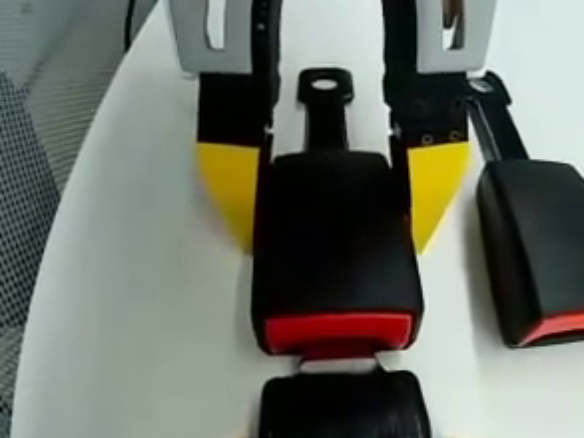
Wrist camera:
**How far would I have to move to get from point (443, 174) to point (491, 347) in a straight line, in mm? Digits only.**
64

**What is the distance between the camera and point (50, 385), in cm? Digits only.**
13.5

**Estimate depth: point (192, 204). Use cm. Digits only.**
18.0

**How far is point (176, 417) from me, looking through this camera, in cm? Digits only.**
12.7

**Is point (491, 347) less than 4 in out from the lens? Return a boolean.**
False

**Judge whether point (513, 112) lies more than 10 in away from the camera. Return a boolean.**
False

